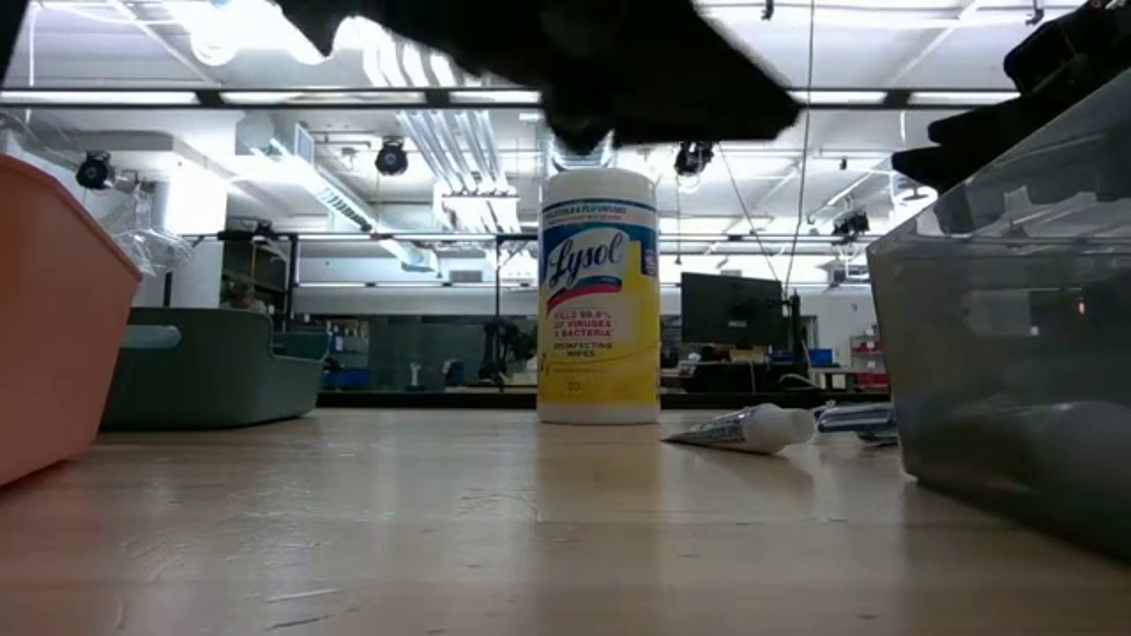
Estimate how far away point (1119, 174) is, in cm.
34.9
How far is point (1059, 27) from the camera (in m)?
0.356
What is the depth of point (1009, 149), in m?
0.332
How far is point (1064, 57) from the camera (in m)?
0.361
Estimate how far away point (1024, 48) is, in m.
0.387
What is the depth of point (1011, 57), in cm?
39.5
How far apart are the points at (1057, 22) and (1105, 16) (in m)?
0.024
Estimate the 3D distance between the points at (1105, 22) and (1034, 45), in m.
0.040
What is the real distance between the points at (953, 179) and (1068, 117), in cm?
7.1
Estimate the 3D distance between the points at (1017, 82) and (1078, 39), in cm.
4.5
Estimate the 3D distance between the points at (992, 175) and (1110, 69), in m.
0.080
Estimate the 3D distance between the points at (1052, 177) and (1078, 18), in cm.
9.6
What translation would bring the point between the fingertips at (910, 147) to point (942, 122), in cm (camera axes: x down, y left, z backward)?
-0.8, -0.5, 2.4
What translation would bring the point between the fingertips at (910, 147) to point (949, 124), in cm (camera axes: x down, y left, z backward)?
-0.6, -0.8, 2.6
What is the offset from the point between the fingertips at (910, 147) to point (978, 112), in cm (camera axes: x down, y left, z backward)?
-1.2, -2.2, 2.9
